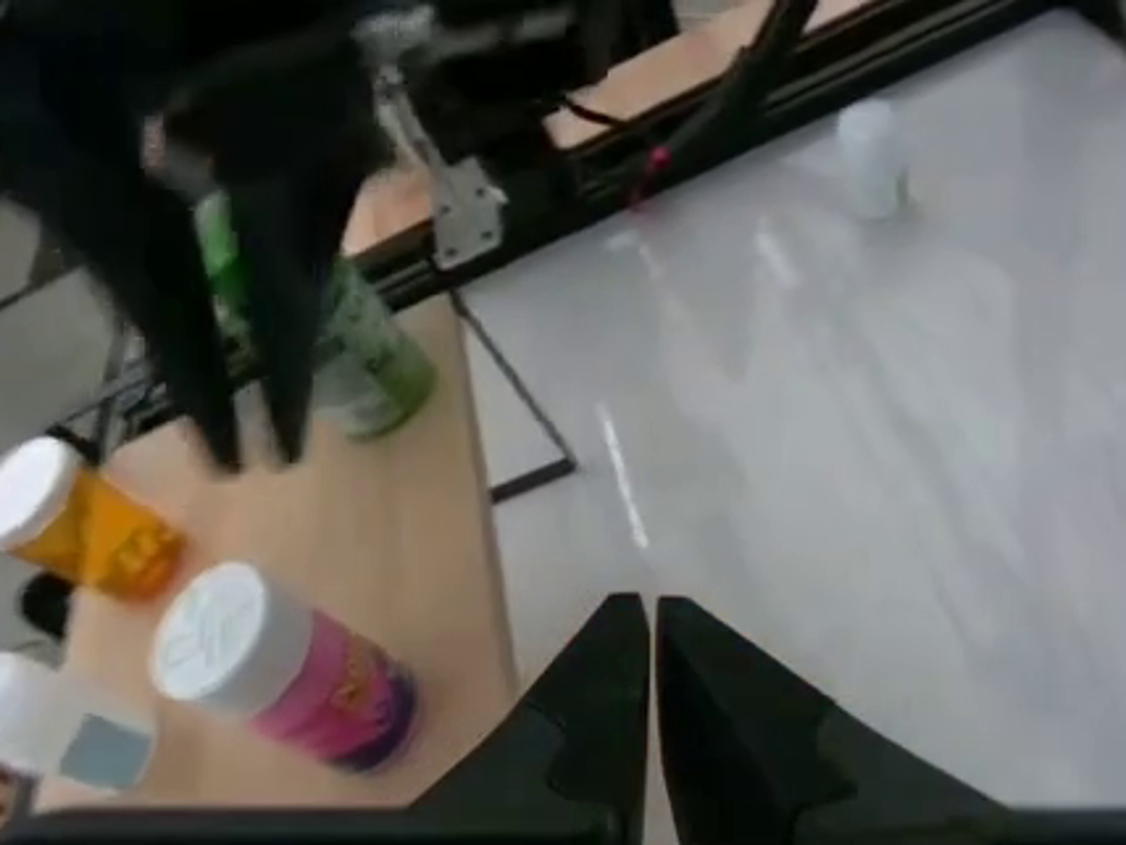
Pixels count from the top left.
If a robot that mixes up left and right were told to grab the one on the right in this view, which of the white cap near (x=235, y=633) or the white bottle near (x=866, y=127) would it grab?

the white cap

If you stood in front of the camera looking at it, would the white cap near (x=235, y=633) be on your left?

no

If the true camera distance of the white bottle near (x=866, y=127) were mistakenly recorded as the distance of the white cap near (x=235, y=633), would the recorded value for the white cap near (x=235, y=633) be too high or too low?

too high

